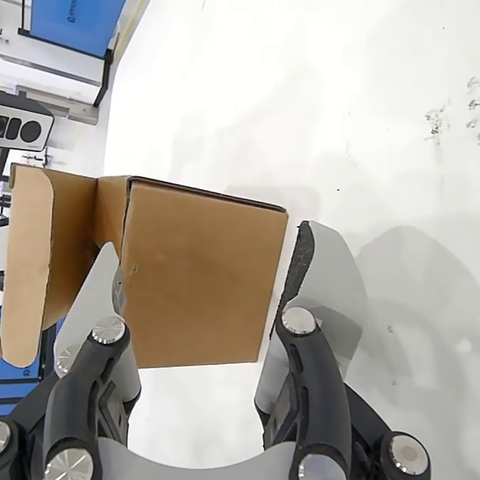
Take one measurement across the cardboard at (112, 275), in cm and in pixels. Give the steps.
Real span ~ 11.1 cm
Opposite edges: (7, 264), (271, 292)
Span in pixels = sqrt((271 - 7)**2 + (292 - 264)**2) = 265 px
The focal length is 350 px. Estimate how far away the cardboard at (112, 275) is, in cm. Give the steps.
Depth = focal length * real span / span in pixels = 350 * 11.1 / 265 = 14.7 cm
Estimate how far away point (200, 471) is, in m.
0.059
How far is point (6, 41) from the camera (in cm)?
344.3
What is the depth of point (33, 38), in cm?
353.0
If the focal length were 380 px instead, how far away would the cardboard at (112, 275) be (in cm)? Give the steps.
Depth = focal length * real span / span in pixels = 380 * 11.1 / 265 = 15.9 cm
